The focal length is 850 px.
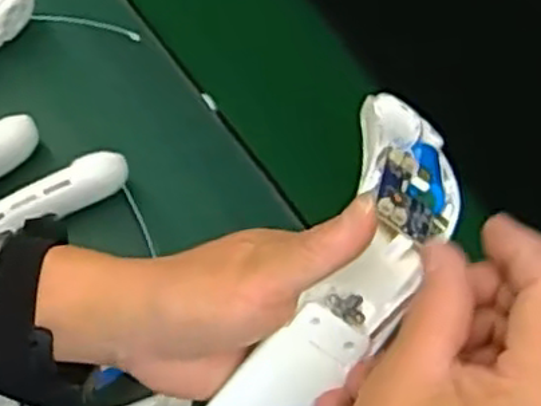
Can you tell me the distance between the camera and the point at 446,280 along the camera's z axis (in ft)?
1.026

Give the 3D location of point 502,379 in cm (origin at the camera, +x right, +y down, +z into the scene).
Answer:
(7.1, 5.5, 26.9)

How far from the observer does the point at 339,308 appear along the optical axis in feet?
1.210

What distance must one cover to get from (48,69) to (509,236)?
22.61 inches

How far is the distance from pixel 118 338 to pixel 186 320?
35mm

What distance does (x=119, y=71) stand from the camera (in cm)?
78.8

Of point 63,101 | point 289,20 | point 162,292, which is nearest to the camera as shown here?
point 162,292

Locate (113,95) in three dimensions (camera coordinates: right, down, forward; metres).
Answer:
(-0.145, -0.098, 0.783)

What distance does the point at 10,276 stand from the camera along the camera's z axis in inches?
14.77

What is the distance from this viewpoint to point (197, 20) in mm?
967

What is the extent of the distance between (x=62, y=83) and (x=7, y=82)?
0.051 meters

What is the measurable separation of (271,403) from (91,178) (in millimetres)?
364

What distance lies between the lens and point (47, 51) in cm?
78.5

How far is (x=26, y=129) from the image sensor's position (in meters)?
0.711

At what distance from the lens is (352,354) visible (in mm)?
366

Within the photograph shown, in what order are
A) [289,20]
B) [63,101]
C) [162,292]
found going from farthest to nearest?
[289,20] → [63,101] → [162,292]

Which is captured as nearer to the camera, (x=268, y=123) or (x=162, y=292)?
(x=162, y=292)

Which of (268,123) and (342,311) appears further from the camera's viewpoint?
(268,123)

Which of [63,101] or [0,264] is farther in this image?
[63,101]

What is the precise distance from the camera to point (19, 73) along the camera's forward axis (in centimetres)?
78.0

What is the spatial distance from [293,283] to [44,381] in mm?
152

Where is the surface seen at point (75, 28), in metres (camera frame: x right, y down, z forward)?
(-0.181, -0.161, 0.791)

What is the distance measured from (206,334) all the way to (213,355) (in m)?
0.016
